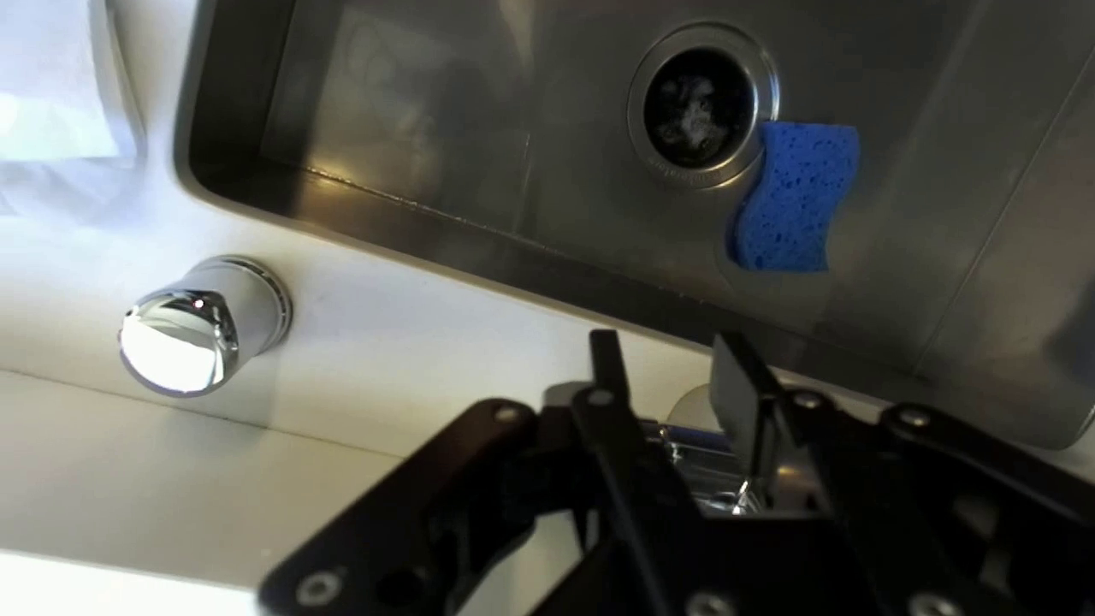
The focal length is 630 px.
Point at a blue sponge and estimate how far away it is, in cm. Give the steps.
Location: (777, 233)
Endpoints: (771, 270), (815, 124)
Size in pixels = sqrt((815 - 771)^2 + (270 - 124)^2) = 152 px
Physical size: about 11.0 cm
Depth = focal length * physical size / size in pixels = 630 * 11.0 / 152 = 45.6 cm
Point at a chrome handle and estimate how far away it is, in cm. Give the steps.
Location: (199, 326)
Endpoints: (130, 372), (280, 282)
Size in pixels = sqrt((280 - 130)^2 + (372 - 282)^2) = 175 px
Physical size: about 6.7 cm
Depth = focal length * physical size / size in pixels = 630 * 6.7 / 175 = 24.1 cm
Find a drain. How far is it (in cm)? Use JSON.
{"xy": [701, 97], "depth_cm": 46.0}
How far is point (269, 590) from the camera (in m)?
0.08
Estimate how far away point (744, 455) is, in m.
0.14
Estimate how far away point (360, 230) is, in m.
0.35
